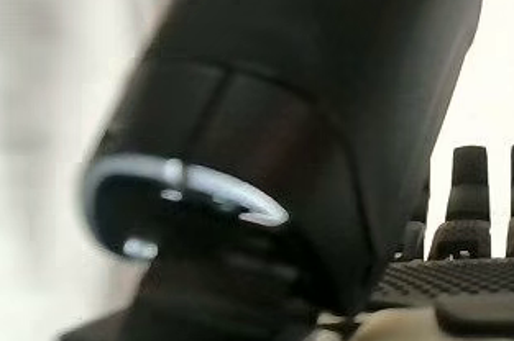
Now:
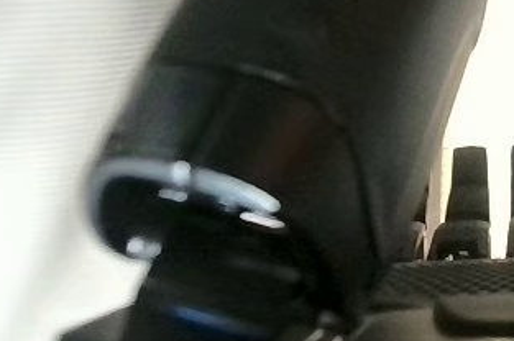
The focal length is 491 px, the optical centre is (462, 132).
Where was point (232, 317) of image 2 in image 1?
on the gripper
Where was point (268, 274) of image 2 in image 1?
on the gripper
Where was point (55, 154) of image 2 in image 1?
out of view
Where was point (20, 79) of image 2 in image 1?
out of view
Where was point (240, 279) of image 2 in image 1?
on the gripper
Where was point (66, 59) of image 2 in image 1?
out of view
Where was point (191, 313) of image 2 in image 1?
on the gripper
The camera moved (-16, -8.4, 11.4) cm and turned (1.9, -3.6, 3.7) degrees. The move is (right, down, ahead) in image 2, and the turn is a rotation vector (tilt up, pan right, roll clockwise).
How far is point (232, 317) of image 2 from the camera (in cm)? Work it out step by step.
Match in image 1: it moves with the camera, so can't triangulate
Depth ≈ 5.2 cm
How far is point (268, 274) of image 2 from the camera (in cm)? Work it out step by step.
Match in image 1: it moves with the camera, so can't triangulate
Depth ≈ 5.5 cm
